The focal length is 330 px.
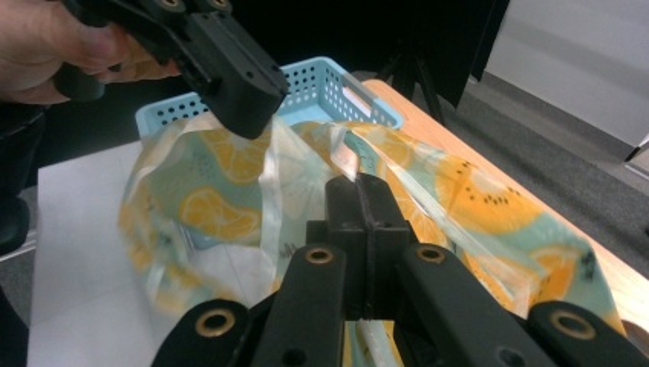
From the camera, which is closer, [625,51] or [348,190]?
[348,190]

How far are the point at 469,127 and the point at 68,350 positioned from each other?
1.642 meters

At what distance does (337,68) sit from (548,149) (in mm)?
1373

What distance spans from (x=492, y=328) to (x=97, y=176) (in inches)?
21.58

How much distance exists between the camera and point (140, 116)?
430 mm

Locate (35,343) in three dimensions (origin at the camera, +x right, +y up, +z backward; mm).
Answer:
(-277, -155, -319)

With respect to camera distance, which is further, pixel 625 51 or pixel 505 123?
pixel 505 123

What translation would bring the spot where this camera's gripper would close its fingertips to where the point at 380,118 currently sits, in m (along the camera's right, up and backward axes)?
(0.066, 0.092, -0.330)

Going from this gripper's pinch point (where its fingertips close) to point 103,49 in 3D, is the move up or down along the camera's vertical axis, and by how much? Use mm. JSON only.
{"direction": "up", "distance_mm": 57}

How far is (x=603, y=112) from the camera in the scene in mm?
1398

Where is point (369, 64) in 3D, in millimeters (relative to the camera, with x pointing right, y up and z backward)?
(214, 551, -1550)

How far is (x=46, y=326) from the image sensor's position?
0.330 m

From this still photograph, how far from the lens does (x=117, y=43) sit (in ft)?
0.410

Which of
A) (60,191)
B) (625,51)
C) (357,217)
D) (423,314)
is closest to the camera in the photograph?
(423,314)

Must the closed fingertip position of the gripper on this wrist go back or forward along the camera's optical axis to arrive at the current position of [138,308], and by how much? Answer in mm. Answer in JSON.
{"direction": "forward", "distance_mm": 228}

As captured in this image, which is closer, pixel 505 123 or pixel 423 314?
pixel 423 314

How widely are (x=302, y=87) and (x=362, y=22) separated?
96.9 cm

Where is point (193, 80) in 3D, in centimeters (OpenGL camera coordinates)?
(-4.4, 3.5, -11.3)

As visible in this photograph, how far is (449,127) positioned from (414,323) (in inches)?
65.25

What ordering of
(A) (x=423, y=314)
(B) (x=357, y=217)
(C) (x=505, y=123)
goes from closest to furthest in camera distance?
(A) (x=423, y=314) < (B) (x=357, y=217) < (C) (x=505, y=123)

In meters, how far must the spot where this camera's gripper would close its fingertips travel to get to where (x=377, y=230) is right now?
0.034

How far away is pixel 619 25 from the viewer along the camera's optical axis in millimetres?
1243

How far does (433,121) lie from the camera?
0.579 m

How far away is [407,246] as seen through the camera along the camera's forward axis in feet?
0.244

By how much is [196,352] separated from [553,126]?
1.914m

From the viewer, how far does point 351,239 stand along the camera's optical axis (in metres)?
0.080

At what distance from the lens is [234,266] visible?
0.370 metres
